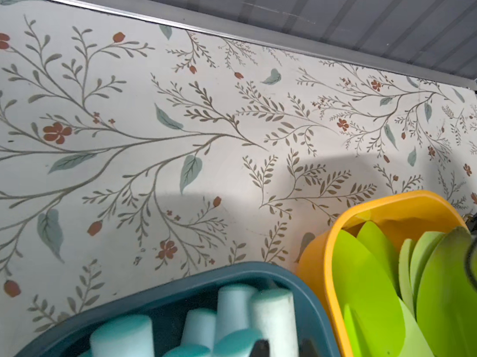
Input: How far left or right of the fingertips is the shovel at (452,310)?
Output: right 14.0 cm
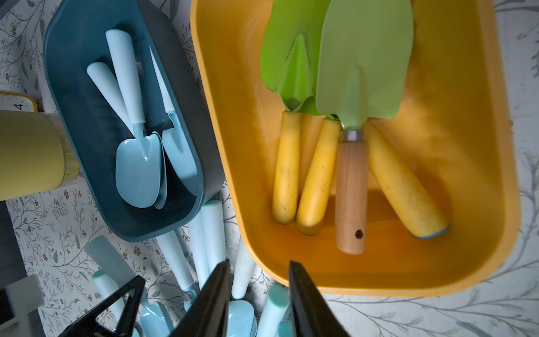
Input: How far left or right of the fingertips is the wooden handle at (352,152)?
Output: right 6.7 cm
